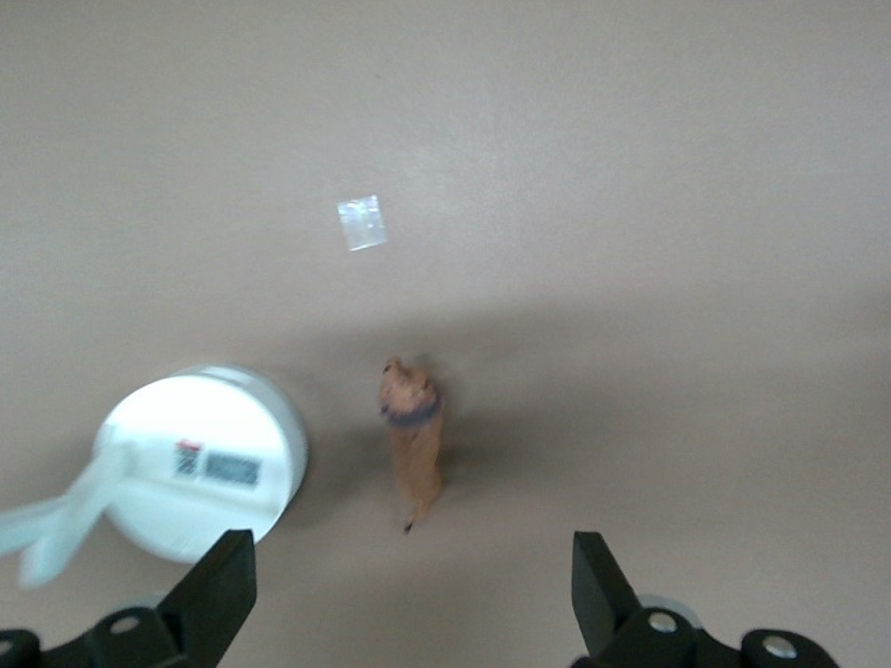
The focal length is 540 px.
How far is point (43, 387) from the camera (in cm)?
35.0
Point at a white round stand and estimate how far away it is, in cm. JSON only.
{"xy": [209, 459], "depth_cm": 32.9}
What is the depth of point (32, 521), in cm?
23.0
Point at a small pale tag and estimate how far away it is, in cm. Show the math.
Location: (362, 224)
Opposite edges: (356, 199), (369, 246)
Apparent size = √((369 - 356)² + (246 - 199)²) = 49 px
Physical size ≈ 3.0 cm
Distance from the camera = focal length · physical size / apparent size = 540 · 3.0 / 49 = 33.1 cm
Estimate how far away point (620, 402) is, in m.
0.354
